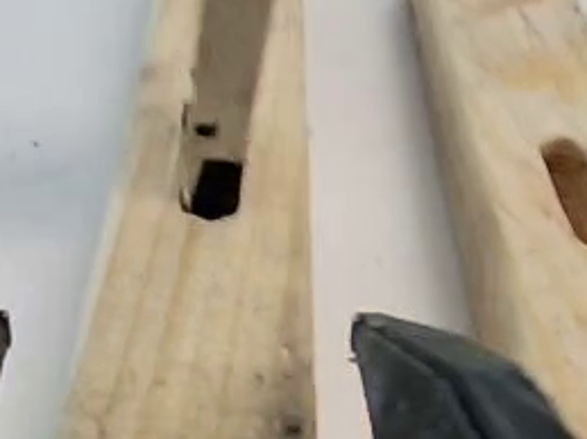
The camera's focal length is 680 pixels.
What's the straight distance from the spot at (549,39) over to the leg at (186,419)?
1: 138 mm 2: 68 mm 3: 34 mm
1
What's the straight distance from the spot at (366,173) over to the spot at (200,80)?
1: 119 mm 2: 66 mm
2
What's the straight distance from the spot at (284,437) over to the spot at (275,354) (mm)?
13 mm.
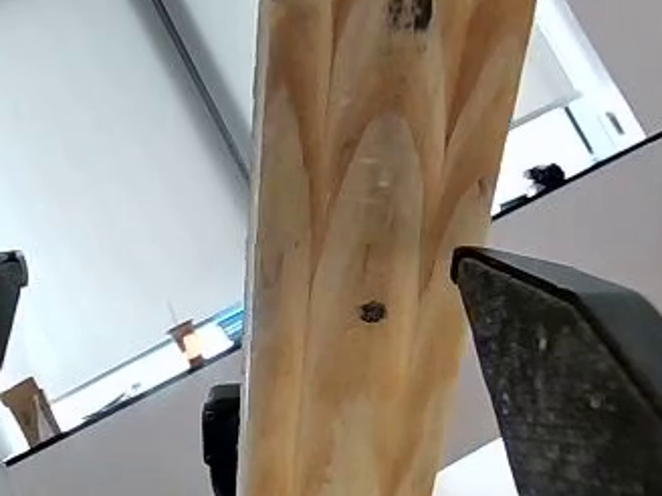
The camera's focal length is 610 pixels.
What's the straight distance from the spot at (319,234) over to the upright leg at (382,150)?
1: 17 mm 2: 36 mm
1
What's the straight distance from the spot at (420,263) over to the spot at (517,49)?
1: 38 mm 2: 9 mm 3: 19 mm
1
What's the straight distance from the spot at (338,99) over to the spot at (436,376)?
1: 57 mm 2: 88 mm
1
